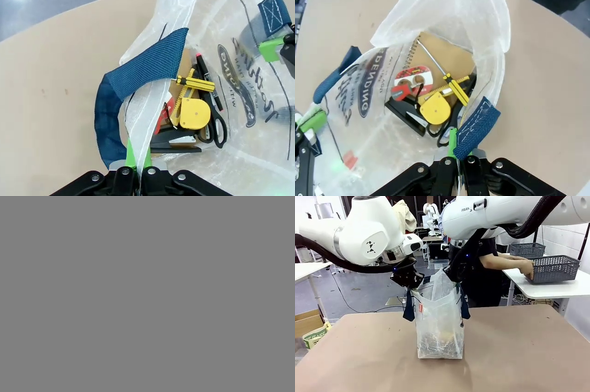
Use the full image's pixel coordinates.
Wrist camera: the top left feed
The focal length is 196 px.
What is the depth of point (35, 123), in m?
0.41
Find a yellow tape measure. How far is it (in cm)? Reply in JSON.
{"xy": [195, 113], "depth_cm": 34.5}
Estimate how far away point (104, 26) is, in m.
0.42
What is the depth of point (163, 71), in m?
0.12
